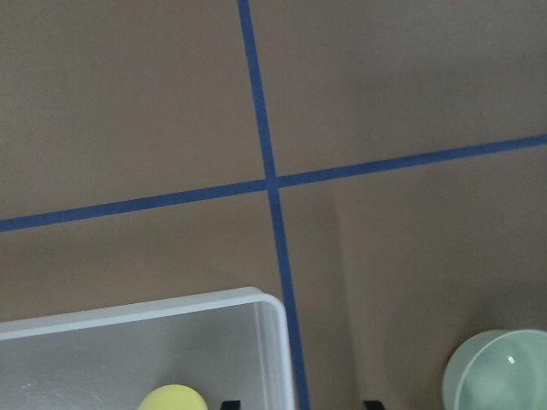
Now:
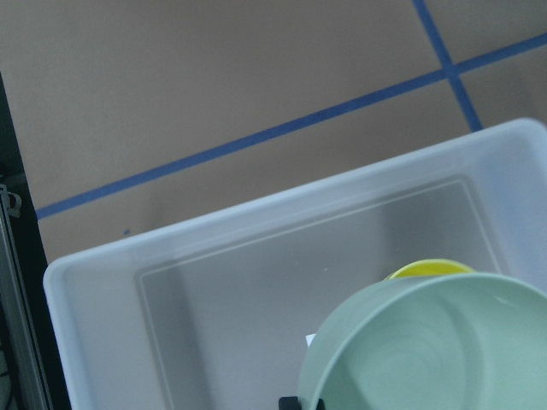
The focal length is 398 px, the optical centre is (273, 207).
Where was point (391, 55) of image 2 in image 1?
[219, 155]
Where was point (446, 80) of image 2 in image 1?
[265, 192]
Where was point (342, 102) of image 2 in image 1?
[160, 193]
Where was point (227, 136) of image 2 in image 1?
[32, 207]
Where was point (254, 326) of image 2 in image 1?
out of view
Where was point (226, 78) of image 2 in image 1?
[42, 143]
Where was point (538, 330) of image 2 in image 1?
out of view
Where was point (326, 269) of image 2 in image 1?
[111, 363]
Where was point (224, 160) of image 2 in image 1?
[24, 233]
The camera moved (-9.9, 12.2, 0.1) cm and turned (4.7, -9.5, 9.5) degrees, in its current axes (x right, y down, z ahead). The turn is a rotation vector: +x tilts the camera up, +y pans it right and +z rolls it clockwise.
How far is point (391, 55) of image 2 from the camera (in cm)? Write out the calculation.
In image 1: (219, 155)
Lens distortion: small
Without the rotation = (219, 155) rotated by (-4.7, 9.5, -9.5) degrees = (280, 192)
Disparity in y = 192 − 55 = 137 px
Pixels from centre = 192 − 207 = -15 px
Depth = (focal length × move down − pixels from centre × move ahead) / disparity = (398 × 12.2 − (-15) × 0.1) / 137 = (4855.6 − (-1.5)) / 137 = 4857.1 / 137 = 35.5 cm
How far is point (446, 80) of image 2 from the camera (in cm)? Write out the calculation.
In image 1: (265, 192)
Lens distortion: small
Without the rotation = (265, 192) rotated by (-4.7, 9.5, -9.5) degrees = (331, 221)
Disparity in y = 221 − 80 = 141 px
Pixels from centre = 221 − 207 = 14 px
Depth = (focal length × move down − pixels from centre × move ahead) / disparity = (398 × 12.2 − 14 × 0.1) / 141 = (4855.6 − 1.4) / 141 = 4854.2 / 141 = 34.4 cm
